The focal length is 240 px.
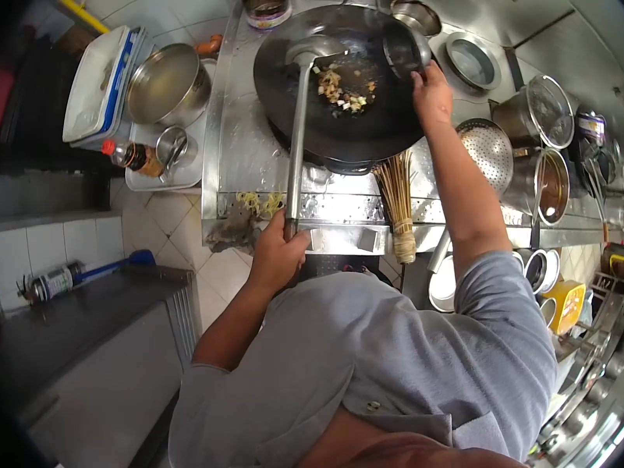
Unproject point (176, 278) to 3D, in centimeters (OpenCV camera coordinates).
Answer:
(-83.8, 28.3, 129.1)

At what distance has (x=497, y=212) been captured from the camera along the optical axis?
27.7cm

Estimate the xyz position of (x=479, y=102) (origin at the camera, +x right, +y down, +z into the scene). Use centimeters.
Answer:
(57.0, -44.8, 57.7)

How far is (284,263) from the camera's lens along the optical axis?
33.8 centimetres

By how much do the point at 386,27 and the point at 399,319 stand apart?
56.6cm

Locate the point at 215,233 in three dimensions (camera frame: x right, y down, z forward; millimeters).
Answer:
(-254, 0, 595)

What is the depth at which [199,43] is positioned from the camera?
30.78 inches

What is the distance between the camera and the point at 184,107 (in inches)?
21.75

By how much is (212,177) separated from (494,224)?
2.209 feet

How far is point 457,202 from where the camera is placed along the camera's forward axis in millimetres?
313

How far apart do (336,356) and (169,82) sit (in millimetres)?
745

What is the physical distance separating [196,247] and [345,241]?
112.8 cm

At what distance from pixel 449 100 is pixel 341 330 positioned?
420mm

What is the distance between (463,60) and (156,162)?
115.0cm

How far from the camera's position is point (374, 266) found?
1.373 metres

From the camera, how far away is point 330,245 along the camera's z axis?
617 millimetres

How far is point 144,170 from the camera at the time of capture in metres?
0.544

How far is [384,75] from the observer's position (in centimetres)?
52.4
